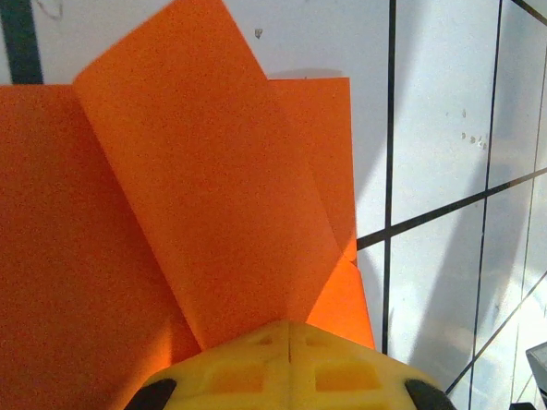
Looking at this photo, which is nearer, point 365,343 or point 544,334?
point 365,343

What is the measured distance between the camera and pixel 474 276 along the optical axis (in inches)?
7.68

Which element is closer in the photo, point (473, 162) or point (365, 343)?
point (365, 343)

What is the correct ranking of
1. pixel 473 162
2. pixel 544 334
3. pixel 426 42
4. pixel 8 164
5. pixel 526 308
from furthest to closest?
pixel 544 334
pixel 526 308
pixel 473 162
pixel 426 42
pixel 8 164

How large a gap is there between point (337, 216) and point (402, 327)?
7.0 centimetres

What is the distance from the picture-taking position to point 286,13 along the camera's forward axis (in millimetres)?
84

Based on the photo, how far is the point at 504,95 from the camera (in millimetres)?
193

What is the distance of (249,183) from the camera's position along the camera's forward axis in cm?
7.4

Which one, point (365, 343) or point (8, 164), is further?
point (365, 343)

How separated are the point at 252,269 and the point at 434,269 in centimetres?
11.1

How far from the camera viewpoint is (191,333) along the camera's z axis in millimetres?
76

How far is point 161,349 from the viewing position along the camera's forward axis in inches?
2.85

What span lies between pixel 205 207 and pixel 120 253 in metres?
0.02

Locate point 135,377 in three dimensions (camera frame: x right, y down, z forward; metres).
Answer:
(-0.026, 0.033, 0.069)

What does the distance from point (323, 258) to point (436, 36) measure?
0.324 ft

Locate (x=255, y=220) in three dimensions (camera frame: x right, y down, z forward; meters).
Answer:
(-0.004, 0.003, 0.076)

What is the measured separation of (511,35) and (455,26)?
0.07 metres

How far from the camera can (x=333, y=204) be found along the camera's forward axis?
0.328 ft

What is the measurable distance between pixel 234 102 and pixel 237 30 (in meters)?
0.01

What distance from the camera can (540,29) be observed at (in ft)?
0.74

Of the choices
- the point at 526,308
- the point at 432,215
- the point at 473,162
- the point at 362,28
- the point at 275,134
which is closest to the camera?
the point at 275,134

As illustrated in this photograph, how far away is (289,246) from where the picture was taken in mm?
84

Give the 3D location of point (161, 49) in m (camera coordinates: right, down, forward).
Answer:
(-0.018, -0.025, 0.059)
